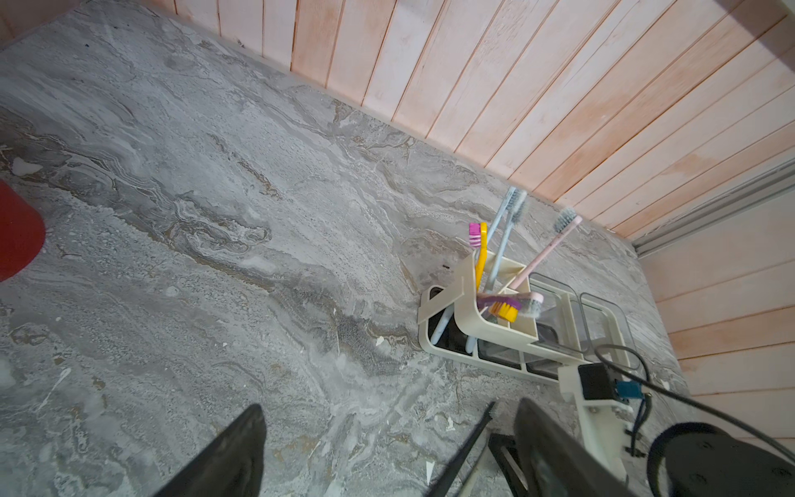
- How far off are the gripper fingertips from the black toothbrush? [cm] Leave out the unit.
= 25.9
